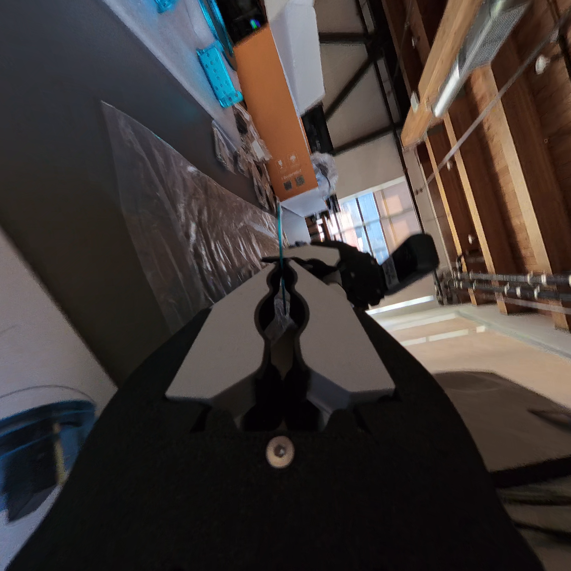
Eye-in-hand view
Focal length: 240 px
pixel (293, 55) depth from viewpoint: 70.5 cm
pixel (80, 313) depth from viewpoint: 9.4 cm
pixel (160, 186) depth from viewpoint: 15.5 cm
pixel (534, 154) depth from viewpoint: 290.1 cm
